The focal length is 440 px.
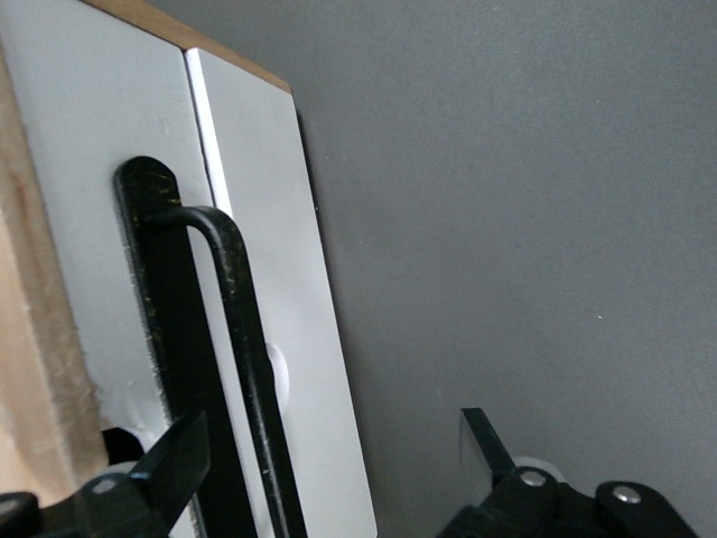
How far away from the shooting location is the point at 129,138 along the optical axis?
157mm

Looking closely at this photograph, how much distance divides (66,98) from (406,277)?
0.214 metres

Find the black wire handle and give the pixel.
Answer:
(242, 336)

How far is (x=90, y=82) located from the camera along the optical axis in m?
0.144

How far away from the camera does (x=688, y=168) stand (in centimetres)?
24.3

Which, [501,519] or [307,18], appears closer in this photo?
[501,519]

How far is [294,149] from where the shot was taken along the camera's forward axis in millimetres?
283

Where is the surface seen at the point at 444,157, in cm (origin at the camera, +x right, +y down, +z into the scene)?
(5.3, -7.5, 28.0)

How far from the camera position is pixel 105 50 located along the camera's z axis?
152 mm

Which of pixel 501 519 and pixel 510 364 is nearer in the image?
pixel 501 519

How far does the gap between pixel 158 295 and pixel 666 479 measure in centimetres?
31.4

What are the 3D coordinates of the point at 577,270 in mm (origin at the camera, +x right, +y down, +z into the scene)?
(134, -2, 268)

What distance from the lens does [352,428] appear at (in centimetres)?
31.3

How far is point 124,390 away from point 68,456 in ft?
0.081

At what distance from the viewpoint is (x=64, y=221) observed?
12.9 centimetres

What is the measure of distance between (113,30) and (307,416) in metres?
0.203

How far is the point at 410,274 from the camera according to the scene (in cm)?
29.9

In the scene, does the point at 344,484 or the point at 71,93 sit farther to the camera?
the point at 344,484
